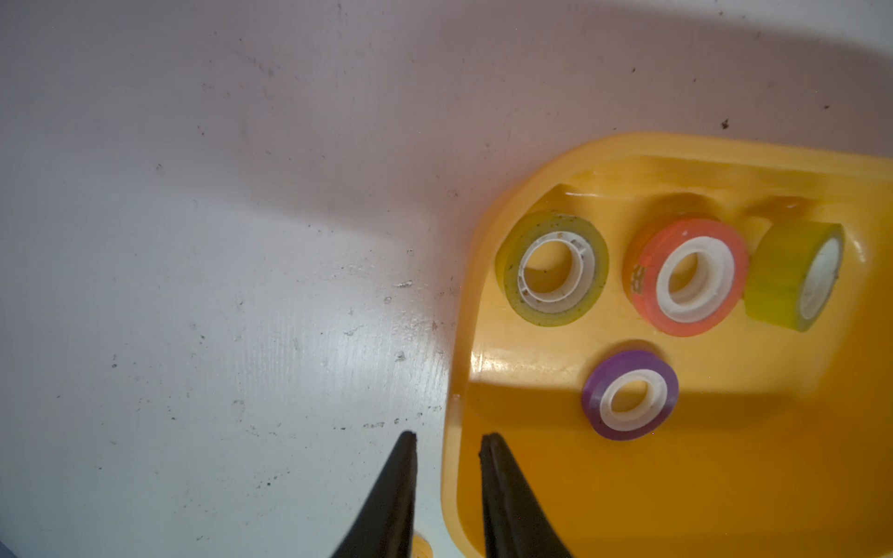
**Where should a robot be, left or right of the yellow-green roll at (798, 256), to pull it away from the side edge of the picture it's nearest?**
Left

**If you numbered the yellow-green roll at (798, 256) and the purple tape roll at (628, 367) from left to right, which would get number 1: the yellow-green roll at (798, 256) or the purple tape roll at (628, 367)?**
The purple tape roll

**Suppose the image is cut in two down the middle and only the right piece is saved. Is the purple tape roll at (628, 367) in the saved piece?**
Yes

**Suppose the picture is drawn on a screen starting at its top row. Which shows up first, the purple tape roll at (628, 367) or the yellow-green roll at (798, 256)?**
The yellow-green roll

